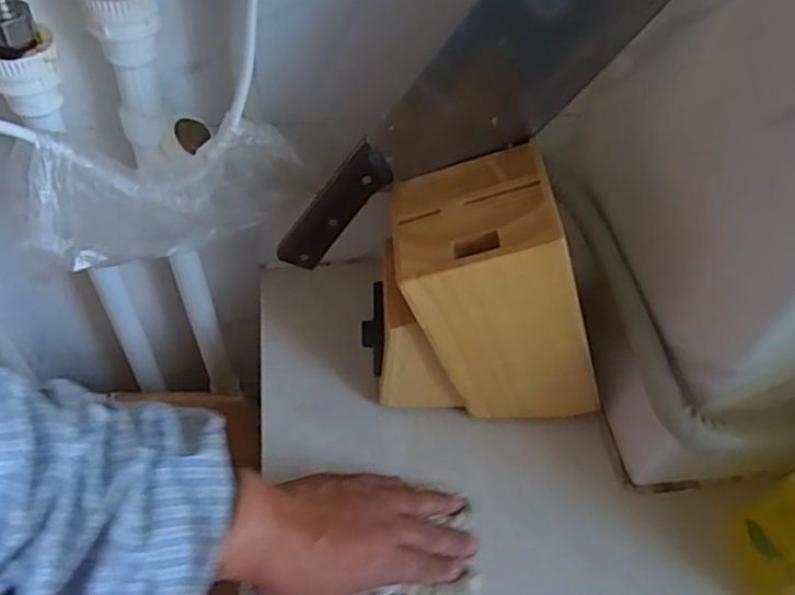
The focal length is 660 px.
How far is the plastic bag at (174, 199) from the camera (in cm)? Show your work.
Endpoints: (11, 190), (309, 187)
Actual span ≈ 19.3 cm
Span in the image = √((309 − 11)² + (190 − 187)²) = 298 px
Depth = focal length × actual span ÷ span in the image = 660 × 19.3 ÷ 298 = 42.7 cm
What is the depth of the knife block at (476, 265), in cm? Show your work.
Endpoints: (505, 148), (505, 419)
Actual span ≈ 19.3 cm
Span in the image = 419 − 148 = 271 px
Depth = focal length × actual span ÷ span in the image = 660 × 19.3 ÷ 271 = 47.0 cm
